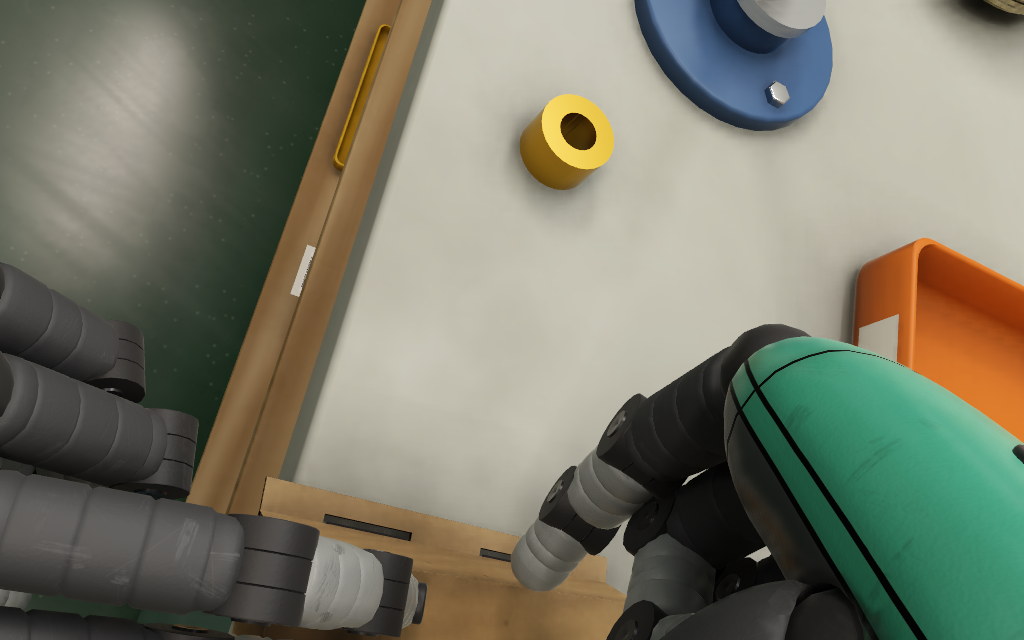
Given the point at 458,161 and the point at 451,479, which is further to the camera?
the point at 458,161

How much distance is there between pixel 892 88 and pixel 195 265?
89.5cm

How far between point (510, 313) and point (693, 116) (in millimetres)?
114

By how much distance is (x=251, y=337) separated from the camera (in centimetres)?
99.5

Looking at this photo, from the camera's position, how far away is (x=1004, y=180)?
40.0 cm

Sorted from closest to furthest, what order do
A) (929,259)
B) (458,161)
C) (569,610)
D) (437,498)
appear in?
(569,610) → (437,498) → (458,161) → (929,259)

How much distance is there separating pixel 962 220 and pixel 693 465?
27.6cm

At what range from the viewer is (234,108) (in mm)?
1171

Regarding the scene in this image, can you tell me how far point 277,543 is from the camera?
0.147 meters

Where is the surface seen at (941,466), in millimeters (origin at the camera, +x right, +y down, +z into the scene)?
(46, 16, 96)

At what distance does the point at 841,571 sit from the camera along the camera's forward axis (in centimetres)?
9.4

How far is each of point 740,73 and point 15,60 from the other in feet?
3.357

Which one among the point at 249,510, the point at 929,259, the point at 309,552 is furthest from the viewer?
the point at 249,510

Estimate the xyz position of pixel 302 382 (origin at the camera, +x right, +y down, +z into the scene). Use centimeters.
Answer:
(-13.9, 4.2, 59.7)

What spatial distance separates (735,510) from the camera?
16.2 cm

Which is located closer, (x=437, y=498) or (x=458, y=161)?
(x=437, y=498)

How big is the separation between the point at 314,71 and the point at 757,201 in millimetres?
1020

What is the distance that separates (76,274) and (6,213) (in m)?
0.101

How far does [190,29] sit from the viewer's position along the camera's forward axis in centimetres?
117.7

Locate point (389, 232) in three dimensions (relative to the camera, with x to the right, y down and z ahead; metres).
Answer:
(-0.036, -0.026, 0.264)

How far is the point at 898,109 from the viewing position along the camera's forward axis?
15.05 inches

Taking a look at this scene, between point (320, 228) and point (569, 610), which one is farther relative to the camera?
point (320, 228)

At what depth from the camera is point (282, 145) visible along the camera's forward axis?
1185 millimetres
